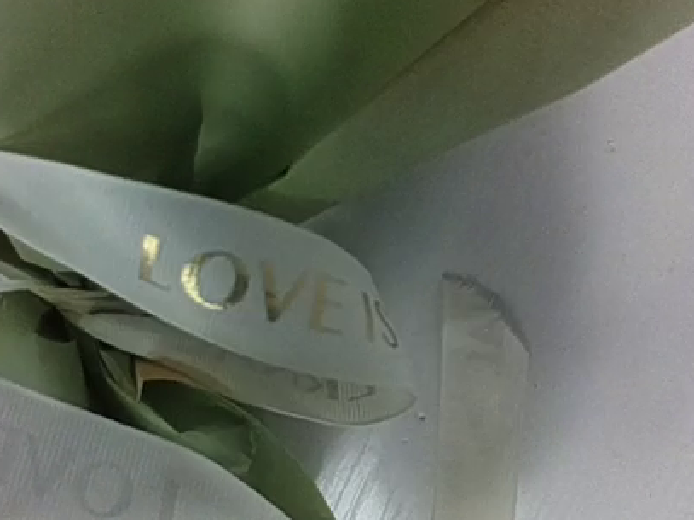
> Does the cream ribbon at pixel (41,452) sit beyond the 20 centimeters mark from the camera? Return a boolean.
false
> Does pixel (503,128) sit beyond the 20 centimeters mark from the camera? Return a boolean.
false
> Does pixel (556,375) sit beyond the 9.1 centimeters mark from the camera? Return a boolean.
true
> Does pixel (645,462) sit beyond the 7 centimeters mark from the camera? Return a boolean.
true
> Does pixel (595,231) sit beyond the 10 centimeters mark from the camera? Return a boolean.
true
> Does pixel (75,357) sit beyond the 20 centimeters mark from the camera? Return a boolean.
false
